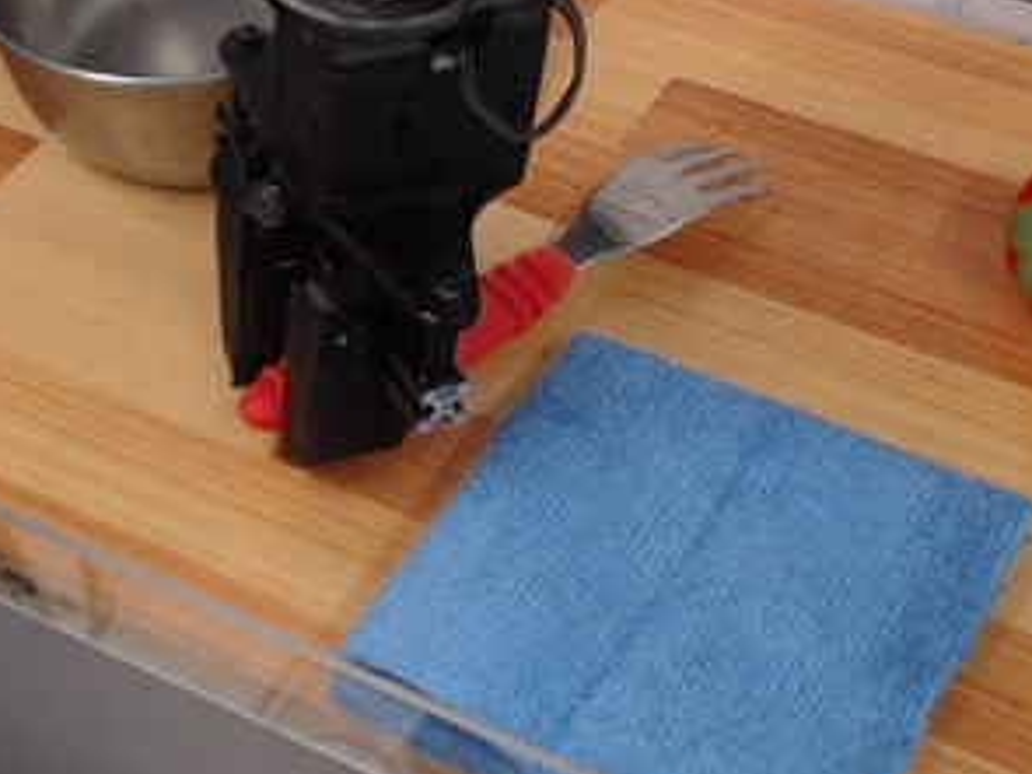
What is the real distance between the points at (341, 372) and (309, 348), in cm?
0.8
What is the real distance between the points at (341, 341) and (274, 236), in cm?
4.4
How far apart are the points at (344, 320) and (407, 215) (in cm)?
2.4
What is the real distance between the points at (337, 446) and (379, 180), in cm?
6.4
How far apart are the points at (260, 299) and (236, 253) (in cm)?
1.5
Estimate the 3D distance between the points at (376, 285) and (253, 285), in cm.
5.0
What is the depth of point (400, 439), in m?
0.446
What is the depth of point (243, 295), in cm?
45.1
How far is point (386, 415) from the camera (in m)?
0.445
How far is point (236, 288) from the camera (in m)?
0.449
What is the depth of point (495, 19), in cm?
40.1
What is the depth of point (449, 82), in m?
0.405
